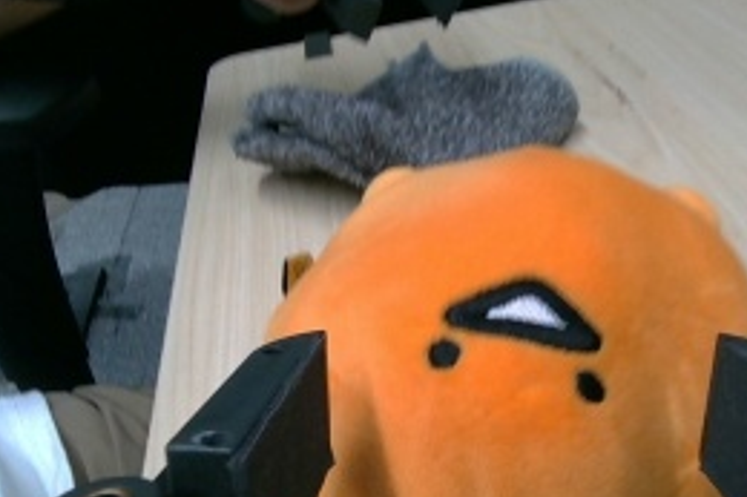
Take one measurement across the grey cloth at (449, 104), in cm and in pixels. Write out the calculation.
Real span ≈ 17.7 cm
Opposite edges: (238, 149), (564, 80)
Span in pixels = sqrt((564 - 238)^2 + (149 - 80)^2) = 333 px
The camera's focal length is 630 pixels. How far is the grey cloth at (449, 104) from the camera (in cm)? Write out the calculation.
Depth = focal length * real span / span in pixels = 630 * 17.7 / 333 = 33.5 cm
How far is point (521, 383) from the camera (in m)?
0.107
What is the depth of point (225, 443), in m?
0.065
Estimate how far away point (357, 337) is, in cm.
11.1
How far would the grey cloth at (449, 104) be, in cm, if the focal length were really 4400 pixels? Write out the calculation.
Depth = focal length * real span / span in pixels = 4400 * 17.7 / 333 = 233.9 cm
